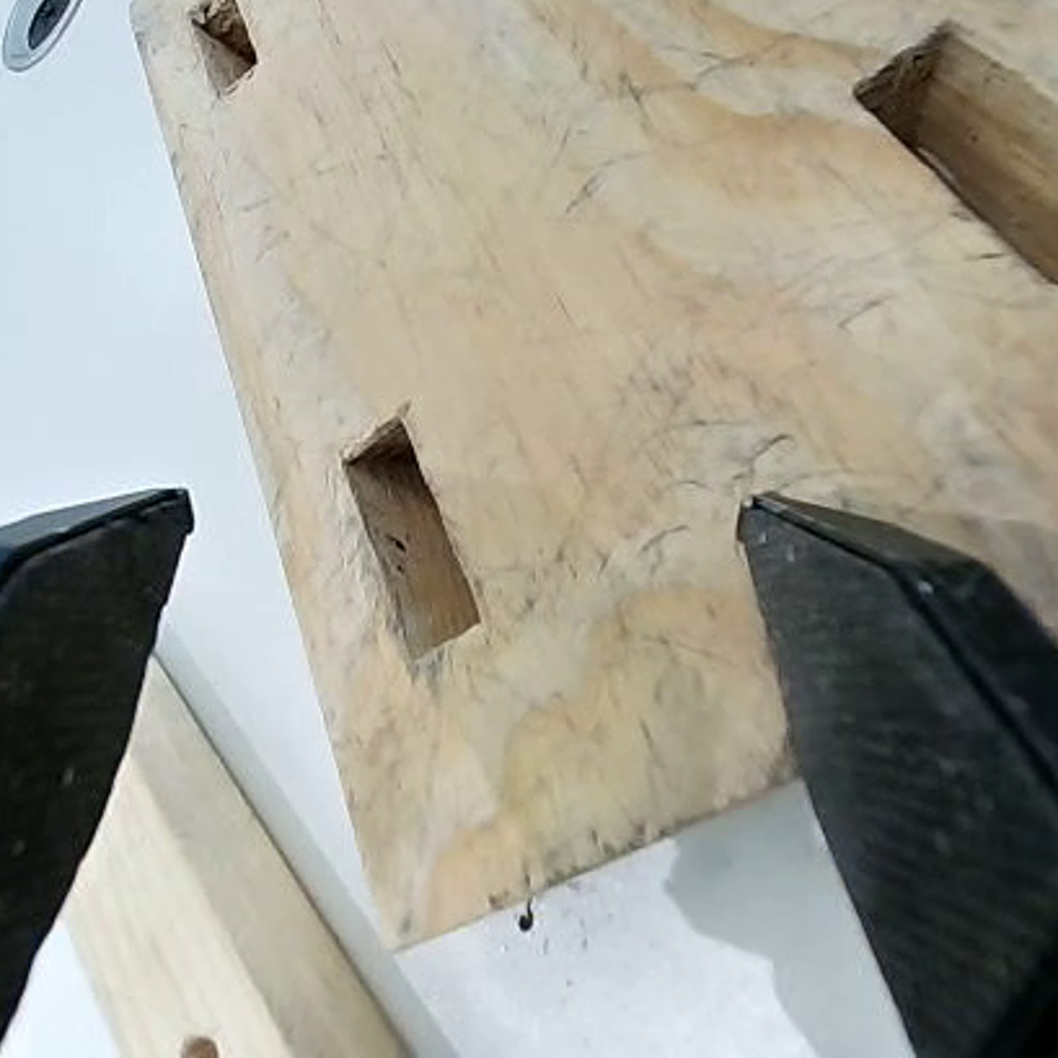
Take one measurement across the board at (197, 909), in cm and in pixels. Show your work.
Physical size ≈ 3.8 cm
Edge pixels: (91, 977), (281, 856)
Size in the image = √((281 − 91)² + (977 − 856)²) = 225 px
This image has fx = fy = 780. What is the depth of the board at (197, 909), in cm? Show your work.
Distance = focal length × physical size / size in the image = 780 × 3.8 / 225 = 13.2 cm
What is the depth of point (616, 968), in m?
0.116
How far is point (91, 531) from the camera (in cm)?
7.9
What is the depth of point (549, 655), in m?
0.102
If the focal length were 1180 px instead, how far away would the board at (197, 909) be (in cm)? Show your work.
Distance = focal length × physical size / size in the image = 1180 × 3.8 / 225 = 19.9 cm
